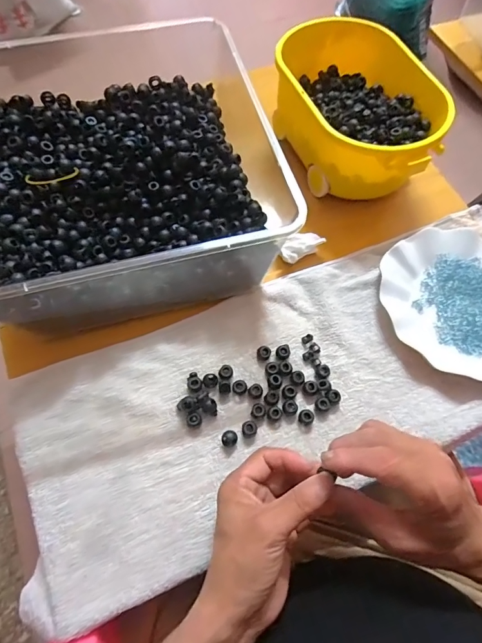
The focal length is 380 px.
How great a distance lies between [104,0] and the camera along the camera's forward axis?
5.311 feet

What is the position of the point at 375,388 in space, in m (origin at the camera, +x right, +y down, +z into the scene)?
(0.142, 0.071, 0.404)

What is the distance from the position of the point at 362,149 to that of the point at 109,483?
42.9cm

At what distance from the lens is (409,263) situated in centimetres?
45.3

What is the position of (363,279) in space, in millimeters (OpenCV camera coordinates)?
(146, -50, 454)

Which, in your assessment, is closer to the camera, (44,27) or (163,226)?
(163,226)

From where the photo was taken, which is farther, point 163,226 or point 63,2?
point 63,2

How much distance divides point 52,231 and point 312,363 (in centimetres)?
30.1

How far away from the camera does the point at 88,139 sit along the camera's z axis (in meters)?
0.42

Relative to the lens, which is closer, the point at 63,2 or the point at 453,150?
the point at 453,150

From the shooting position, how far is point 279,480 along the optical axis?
33.2 cm

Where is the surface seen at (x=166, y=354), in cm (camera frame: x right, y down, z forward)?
(-8.0, 3.6, 41.2)

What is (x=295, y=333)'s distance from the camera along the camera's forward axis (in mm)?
425

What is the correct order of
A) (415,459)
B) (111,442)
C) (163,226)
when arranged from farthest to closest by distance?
(163,226) → (111,442) → (415,459)

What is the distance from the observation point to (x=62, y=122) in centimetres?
43.5

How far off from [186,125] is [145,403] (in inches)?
12.51

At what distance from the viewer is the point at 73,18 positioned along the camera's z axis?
1.48 m

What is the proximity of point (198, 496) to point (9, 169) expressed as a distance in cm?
38.8

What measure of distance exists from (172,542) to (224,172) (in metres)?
0.37

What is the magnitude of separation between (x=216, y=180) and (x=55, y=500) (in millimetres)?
356

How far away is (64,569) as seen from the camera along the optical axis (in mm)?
328

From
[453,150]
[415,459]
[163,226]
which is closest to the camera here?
[415,459]

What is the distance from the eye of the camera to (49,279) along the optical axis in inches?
11.22
